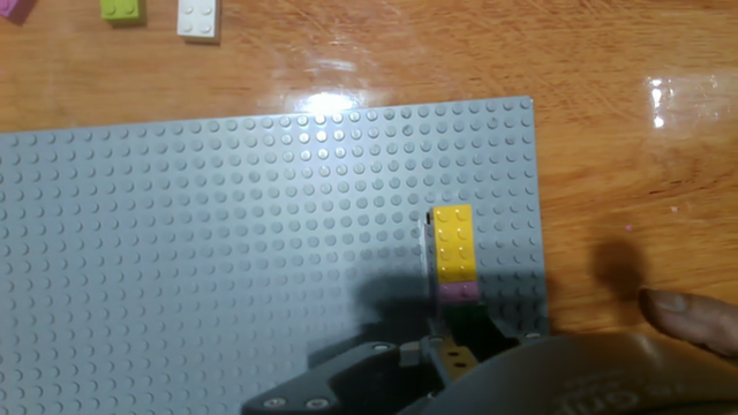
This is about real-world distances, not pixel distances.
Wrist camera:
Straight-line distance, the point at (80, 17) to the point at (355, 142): 13.5cm.
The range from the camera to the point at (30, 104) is 23.4cm.
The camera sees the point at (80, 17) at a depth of 23.5cm.
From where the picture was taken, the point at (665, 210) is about 25.2cm away.
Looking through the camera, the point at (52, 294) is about 23.5cm away.
